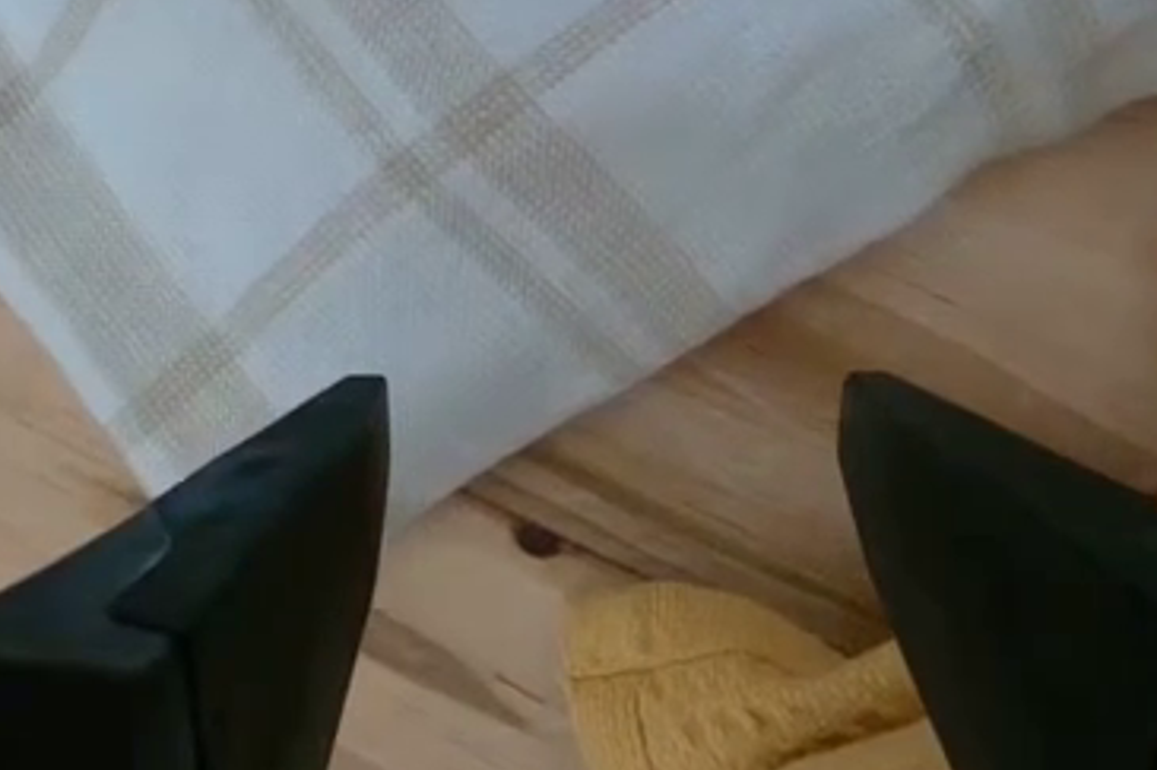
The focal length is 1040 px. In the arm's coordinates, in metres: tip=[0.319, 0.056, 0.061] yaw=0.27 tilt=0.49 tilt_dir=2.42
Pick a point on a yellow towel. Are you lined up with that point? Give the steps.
Yellow towel: at (746, 720)
Where the gripper would land: (708, 364)
Gap right in the picture ≈ 0.008 m
Gap up in the picture ≈ -0.051 m
Picture right, in the arm's axes = (cos(yaw), sin(yaw)) = (cos(0.27), sin(0.27)) = (0.964, 0.267)
Picture up, in the arm's axes = (-sin(yaw), cos(yaw)) = (-0.267, 0.964)
Move = gap right × picture right + gap up × picture up = 0.008 × (0.964, 0.267) + (-0.051) × (-0.267, 0.964) = (0.021, -0.047) m
Target = tip + move = (0.319, 0.056) + (0.021, -0.047) = (0.340, 0.009) m
Distance to move = √(0.021² + (-0.047)²) = 0.051 m
Lined up (within 0.02 m)? 0.051 ≥ 0.02, so no
